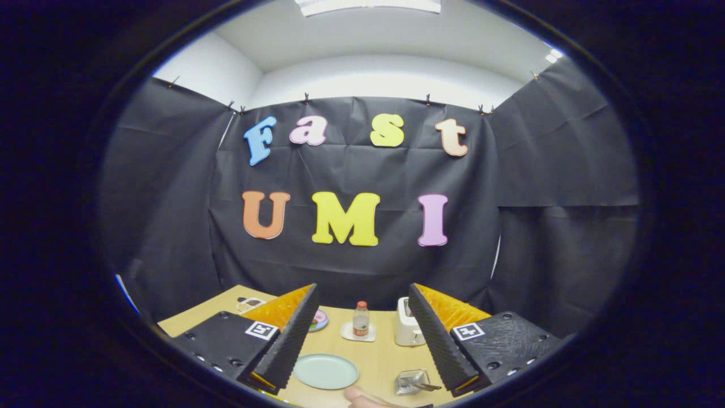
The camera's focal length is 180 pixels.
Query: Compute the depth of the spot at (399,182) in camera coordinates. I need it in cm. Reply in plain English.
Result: The camera depth at the spot at (399,182) is 97.0 centimeters.
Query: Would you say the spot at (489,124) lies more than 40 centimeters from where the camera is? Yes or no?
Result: yes
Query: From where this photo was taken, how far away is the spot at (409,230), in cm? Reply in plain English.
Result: Seen from the camera, the spot at (409,230) lies at a depth of 92.5 centimeters.
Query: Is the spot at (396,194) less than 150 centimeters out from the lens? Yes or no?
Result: yes
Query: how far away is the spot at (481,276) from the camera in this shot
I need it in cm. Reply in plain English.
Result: The distance from the camera to the spot at (481,276) is 83.2 centimeters.
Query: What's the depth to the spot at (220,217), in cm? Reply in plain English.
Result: Looking through the camera, the spot at (220,217) is about 90.4 centimeters away.
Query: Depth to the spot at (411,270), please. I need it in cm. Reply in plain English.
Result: The estimated depth of the spot at (411,270) from the camera is 89.7 centimeters.
